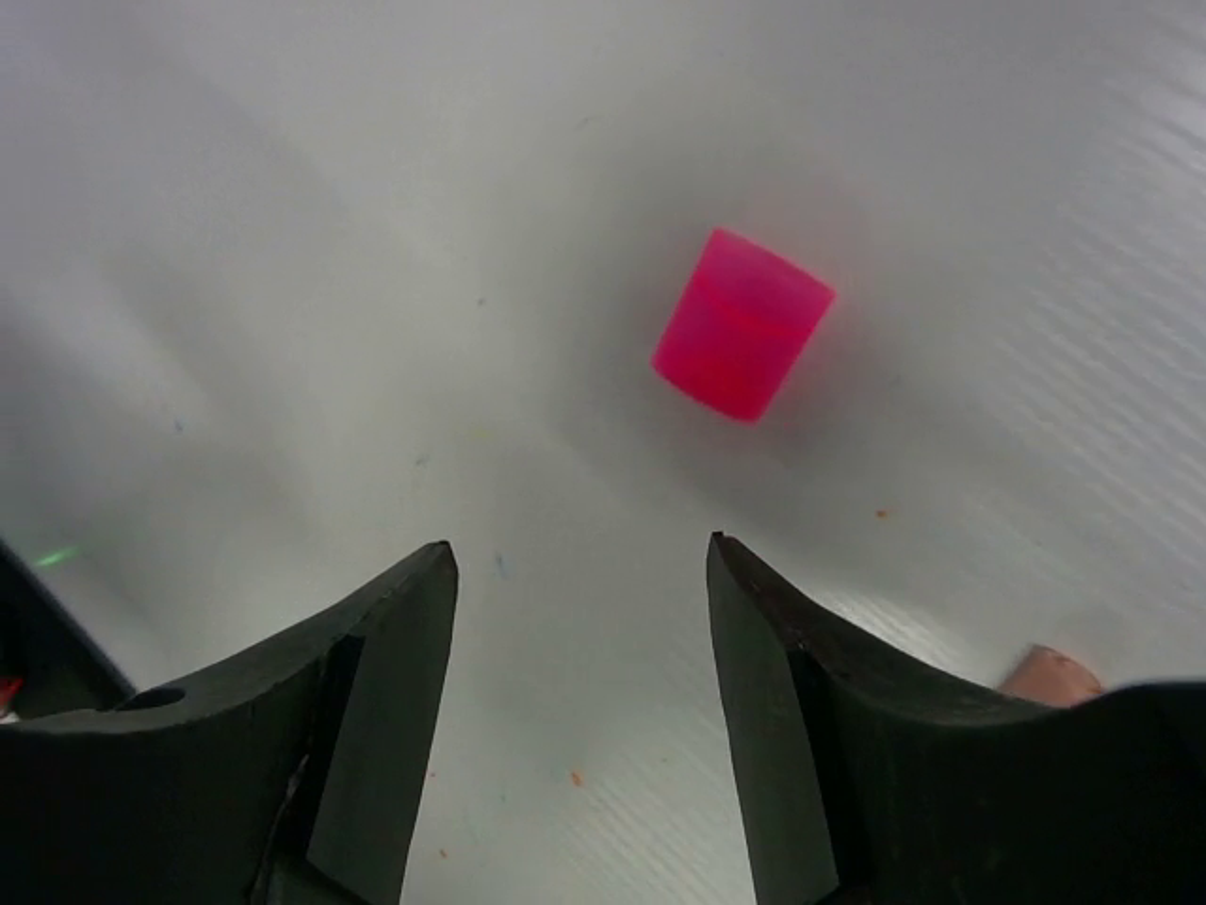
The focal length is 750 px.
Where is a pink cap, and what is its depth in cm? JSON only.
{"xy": [741, 323], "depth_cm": 14.5}
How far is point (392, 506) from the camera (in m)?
0.218
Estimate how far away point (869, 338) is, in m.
0.144
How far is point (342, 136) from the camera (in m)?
0.192
